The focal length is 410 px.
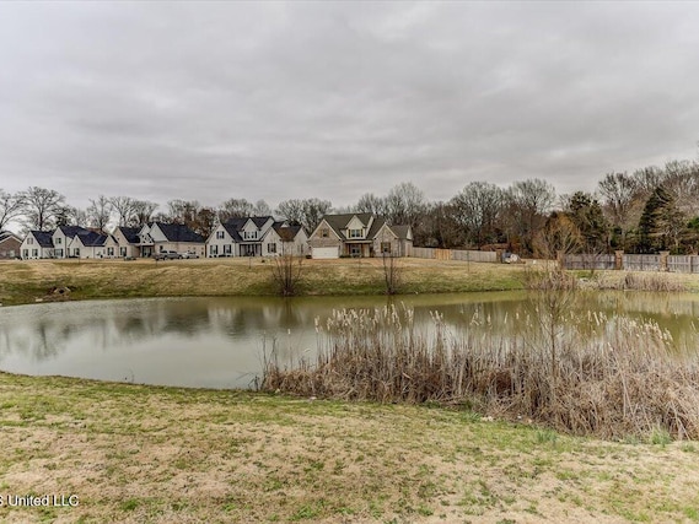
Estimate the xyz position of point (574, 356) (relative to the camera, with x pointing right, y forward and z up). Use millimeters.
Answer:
(5277, 9507, -2219)

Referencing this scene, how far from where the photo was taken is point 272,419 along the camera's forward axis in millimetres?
7475

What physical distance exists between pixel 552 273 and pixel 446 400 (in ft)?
15.6

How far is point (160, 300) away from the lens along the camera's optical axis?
33550mm

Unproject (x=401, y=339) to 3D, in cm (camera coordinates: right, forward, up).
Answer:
(129, 1019, -192)

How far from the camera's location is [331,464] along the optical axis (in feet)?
18.0

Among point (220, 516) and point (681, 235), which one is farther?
point (681, 235)

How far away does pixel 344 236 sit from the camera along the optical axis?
2342 inches

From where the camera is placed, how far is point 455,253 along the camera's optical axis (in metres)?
52.5

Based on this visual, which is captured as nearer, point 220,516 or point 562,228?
point 220,516

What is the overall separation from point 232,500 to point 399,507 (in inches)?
72.5

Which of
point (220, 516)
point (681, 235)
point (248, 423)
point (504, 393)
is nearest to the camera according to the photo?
point (220, 516)

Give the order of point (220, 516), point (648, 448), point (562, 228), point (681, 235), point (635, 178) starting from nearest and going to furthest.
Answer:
point (220, 516) < point (648, 448) < point (562, 228) < point (681, 235) < point (635, 178)

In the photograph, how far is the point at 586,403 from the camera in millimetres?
7613

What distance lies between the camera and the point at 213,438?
6.38 metres

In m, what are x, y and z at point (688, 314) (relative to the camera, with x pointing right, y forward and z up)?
(16.76, 19.83, -2.61)

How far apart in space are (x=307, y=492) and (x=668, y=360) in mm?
8374

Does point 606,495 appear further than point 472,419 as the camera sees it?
No

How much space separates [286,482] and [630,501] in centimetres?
386

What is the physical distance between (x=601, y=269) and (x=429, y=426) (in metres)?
41.2

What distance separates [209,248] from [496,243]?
46059 millimetres

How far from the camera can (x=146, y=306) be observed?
2960 centimetres

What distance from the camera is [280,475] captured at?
17.1 feet
